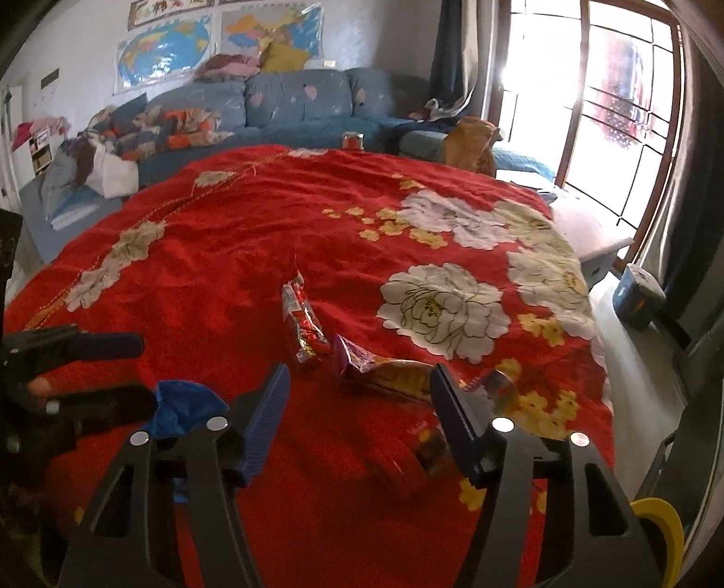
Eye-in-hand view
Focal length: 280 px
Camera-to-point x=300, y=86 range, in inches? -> 75.8
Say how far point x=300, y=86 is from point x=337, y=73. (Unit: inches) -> 16.8
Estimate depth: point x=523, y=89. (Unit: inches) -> 64.5
